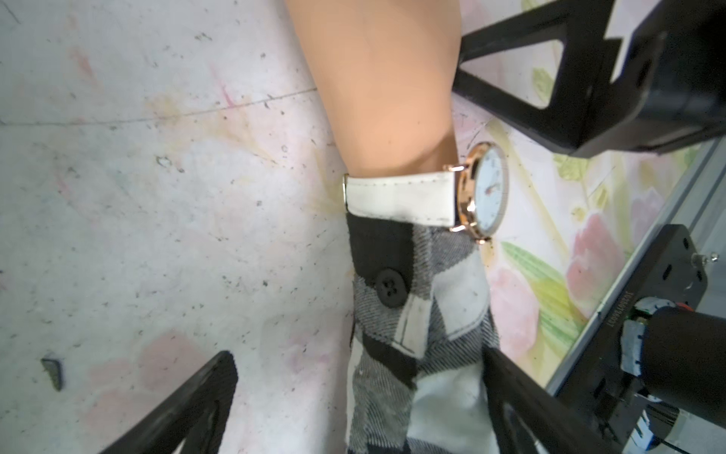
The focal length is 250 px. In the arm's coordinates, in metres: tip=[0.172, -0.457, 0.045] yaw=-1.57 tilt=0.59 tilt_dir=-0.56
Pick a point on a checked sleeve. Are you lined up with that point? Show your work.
Checked sleeve: at (424, 314)
Spot straight below the gripper: (333, 327)
Gap right in the image ≈ 0.017 m
Gap up in the image ≈ 0.022 m
Image right, in the arm's axes = (cos(yaw), sin(yaw)) = (cos(-1.57), sin(-1.57)) = (0.001, -1.000)
Image up, in the arm's axes = (-sin(yaw), cos(yaw)) = (1.000, 0.001)
Move = gap right × image right + gap up × image up = 0.017 × (0.001, -1.000) + 0.022 × (1.000, 0.001) = (0.022, -0.017) m
New position = tip + move = (0.172, -0.457) + (0.022, -0.017) = (0.194, -0.474) m
Length of the move = √(0.022² + (-0.017)²) = 0.028 m
Lined up (within 0.02 m)? 0.028 ≥ 0.02, so no
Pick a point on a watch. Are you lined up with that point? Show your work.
Watch: at (485, 192)
Spot straight below the gripper: (333, 327)
Gap right in the image ≈ 0.037 m
Gap up in the image ≈ 0.060 m
Image right, in the arm's axes = (cos(yaw), sin(yaw)) = (cos(-1.57), sin(-1.57)) = (0.001, -1.000)
Image up, in the arm's axes = (-sin(yaw), cos(yaw)) = (1.000, 0.001)
Move = gap right × image right + gap up × image up = 0.037 × (0.001, -1.000) + 0.060 × (1.000, 0.001) = (0.060, -0.037) m
New position = tip + move = (0.172, -0.457) + (0.060, -0.037) = (0.232, -0.494) m
Length of the move = √(0.060² + (-0.037)²) = 0.070 m
Lined up (within 0.02 m)? 0.070 ≥ 0.02, so no
